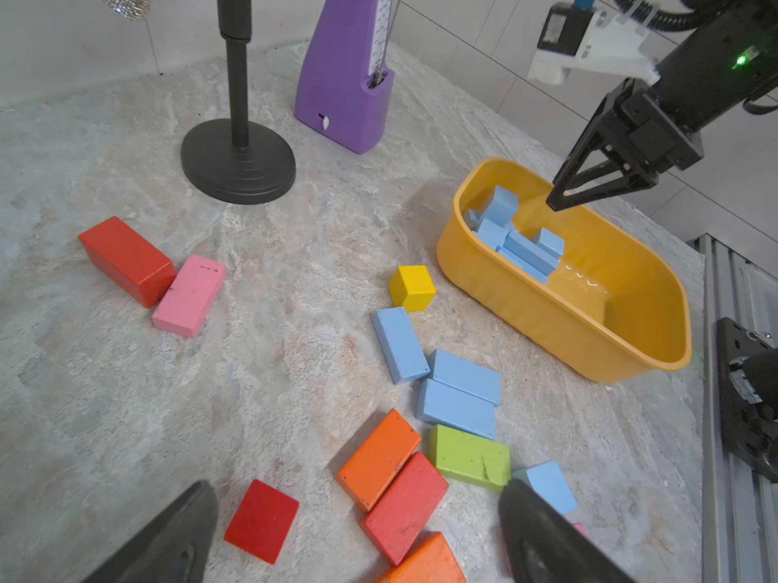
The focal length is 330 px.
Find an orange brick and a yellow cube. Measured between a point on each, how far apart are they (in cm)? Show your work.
Orange brick: pixel (365, 476), depth ≈ 20.5 cm
Yellow cube: pixel (411, 288), depth ≈ 27.5 cm
Offset in the image plane ≈ 11.9 cm
Depth offset = 27.5 - 20.5 = 7.0 cm
Straight-line distance = √(offset in the image plane² + depth offset²) = √(11.9² + 7.0²) = 13.8 cm
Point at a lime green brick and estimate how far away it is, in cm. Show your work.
Pixel: (469, 458)
Opposite edges: (429, 446), (511, 471)
Size in pixels = √((511 - 429)² + (471 - 446)²) = 86 px
Real size ≈ 6.1 cm
Depth = focal length · real size / size in pixels = 330 · 6.1 / 86 = 23.4 cm
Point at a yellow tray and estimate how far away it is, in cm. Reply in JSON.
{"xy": [609, 312], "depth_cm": 36.6}
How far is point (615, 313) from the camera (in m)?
0.363
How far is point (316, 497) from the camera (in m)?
0.205
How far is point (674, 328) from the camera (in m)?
0.295
